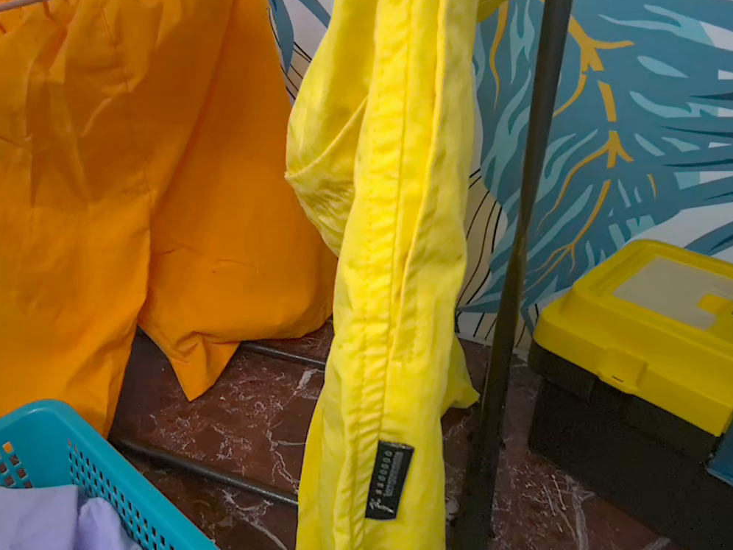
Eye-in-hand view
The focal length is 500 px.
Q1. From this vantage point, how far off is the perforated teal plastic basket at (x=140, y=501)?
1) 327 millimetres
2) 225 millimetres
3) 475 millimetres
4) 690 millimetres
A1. 1

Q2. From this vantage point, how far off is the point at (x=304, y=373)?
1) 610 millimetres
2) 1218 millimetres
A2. 1

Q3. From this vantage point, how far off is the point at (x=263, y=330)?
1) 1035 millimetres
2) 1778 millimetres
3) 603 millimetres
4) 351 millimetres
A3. 3

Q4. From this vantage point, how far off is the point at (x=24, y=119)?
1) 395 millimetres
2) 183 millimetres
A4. 1

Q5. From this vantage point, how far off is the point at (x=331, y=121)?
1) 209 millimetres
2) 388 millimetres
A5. 1

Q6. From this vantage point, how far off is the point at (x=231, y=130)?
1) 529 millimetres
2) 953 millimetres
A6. 1

